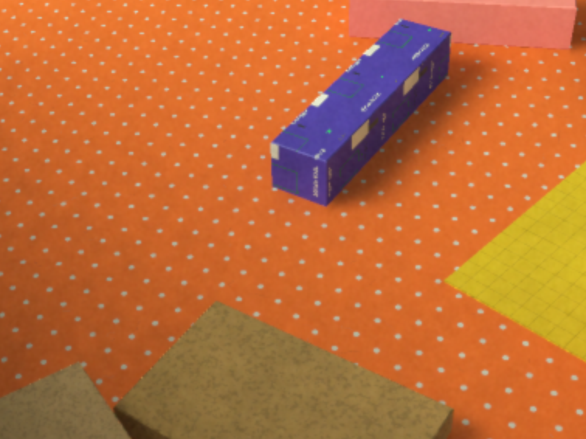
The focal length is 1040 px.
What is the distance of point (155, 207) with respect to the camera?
0.715m

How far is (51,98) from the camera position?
821 mm

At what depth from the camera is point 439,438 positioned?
549 millimetres

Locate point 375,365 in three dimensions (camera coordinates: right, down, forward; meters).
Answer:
(0.047, 0.084, 0.603)

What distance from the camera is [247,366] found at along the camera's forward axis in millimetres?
577

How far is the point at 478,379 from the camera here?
1.952 feet

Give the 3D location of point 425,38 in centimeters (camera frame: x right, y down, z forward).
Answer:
(9.9, -13.7, 80.1)

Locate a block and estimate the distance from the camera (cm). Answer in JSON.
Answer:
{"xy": [467, 3], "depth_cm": 84.3}

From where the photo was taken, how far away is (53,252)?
0.681m

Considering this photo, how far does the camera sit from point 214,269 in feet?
2.187

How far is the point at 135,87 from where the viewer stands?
2.722ft

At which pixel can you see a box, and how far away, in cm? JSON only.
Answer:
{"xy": [360, 112], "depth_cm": 72.8}
